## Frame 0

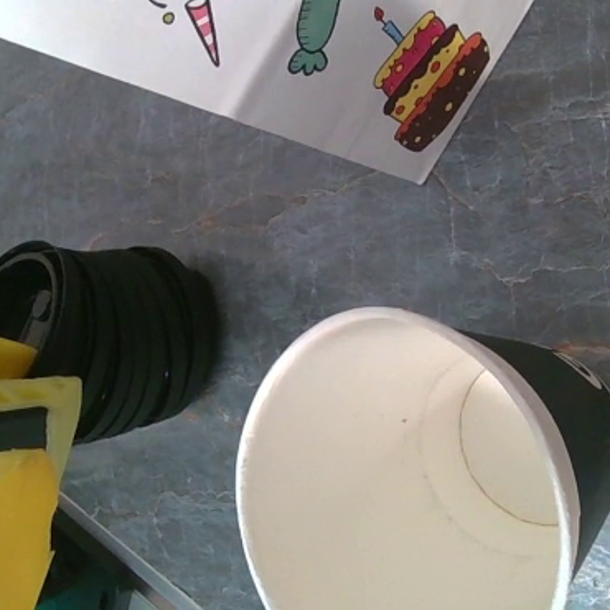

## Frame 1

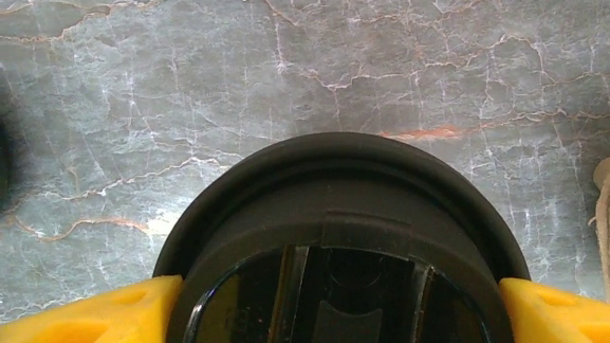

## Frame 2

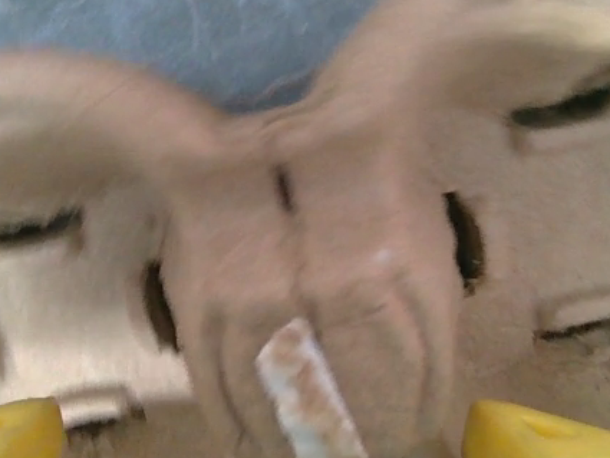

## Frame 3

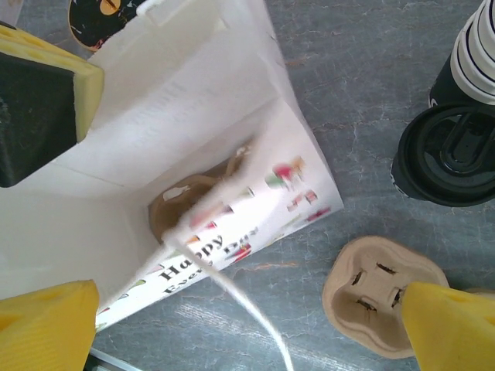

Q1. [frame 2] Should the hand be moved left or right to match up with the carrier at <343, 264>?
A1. right

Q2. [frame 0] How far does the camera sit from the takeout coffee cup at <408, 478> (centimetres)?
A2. 21.1 centimetres

